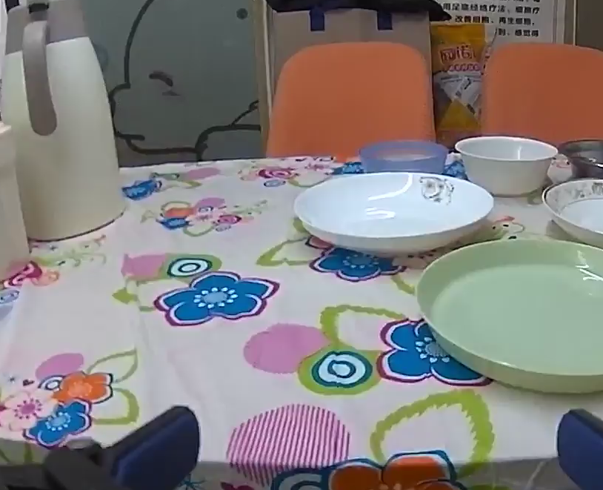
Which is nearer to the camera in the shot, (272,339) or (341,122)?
(272,339)

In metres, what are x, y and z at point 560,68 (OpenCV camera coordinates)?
(0.564, -0.406, 1.093)

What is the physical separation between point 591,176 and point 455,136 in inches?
37.40

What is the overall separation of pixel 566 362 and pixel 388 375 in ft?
0.346

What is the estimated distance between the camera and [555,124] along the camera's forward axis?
3.599ft

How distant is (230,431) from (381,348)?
0.109 m

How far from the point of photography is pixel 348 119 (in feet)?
3.816

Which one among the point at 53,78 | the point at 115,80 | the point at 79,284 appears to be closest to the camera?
the point at 79,284

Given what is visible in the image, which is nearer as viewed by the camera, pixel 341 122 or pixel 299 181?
pixel 299 181

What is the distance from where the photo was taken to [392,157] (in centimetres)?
64.7

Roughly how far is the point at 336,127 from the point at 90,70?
0.698 meters

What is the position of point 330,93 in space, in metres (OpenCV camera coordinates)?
(0.058, -0.329, 1.171)

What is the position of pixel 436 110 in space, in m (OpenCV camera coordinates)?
(0.365, -0.375, 1.464)

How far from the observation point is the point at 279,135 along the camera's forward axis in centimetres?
120.0

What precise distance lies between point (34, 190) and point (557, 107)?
1.038 meters

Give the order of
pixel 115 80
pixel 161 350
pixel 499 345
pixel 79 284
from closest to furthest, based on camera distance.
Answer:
1. pixel 499 345
2. pixel 161 350
3. pixel 79 284
4. pixel 115 80

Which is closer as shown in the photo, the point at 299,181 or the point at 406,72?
the point at 299,181

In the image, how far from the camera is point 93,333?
376 mm

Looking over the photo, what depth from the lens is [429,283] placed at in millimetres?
369

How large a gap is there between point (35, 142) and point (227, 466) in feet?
1.357

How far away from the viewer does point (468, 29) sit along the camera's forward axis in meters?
1.470

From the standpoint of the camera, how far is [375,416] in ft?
0.890

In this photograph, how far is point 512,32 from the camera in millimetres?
1485
